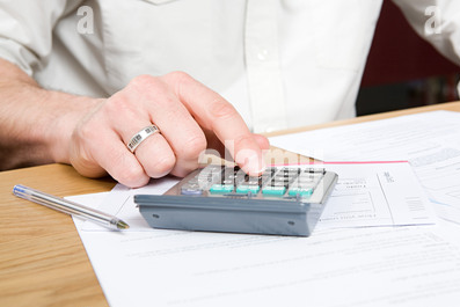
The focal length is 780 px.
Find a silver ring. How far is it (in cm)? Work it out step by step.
Position in the image: (141, 137)
Edges: (128, 147), (157, 126)
Apparent span = √((157 - 128)² + (147 - 126)²) = 36 px
Actual span ≈ 2.4 cm
Depth = focal length × actual span / apparent span = 780 × 2.4 / 36 = 52.0 cm
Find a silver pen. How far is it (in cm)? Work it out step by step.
Position in the image: (70, 207)
Edges: (13, 188), (128, 227)
Apparent span = √((128 - 13)² + (227 - 188)²) = 121 px
Actual span ≈ 7.9 cm
Depth = focal length × actual span / apparent span = 780 × 7.9 / 121 = 50.9 cm
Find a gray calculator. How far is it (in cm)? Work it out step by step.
Position in the image: (241, 202)
Edges: (139, 206), (329, 195)
Apparent span = √((329 - 139)² + (206 - 195)²) = 190 px
Actual span ≈ 11.4 cm
Depth = focal length × actual span / apparent span = 780 × 11.4 / 190 = 46.8 cm
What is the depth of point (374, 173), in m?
0.538
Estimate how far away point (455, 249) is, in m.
0.432
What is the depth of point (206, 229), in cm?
46.9
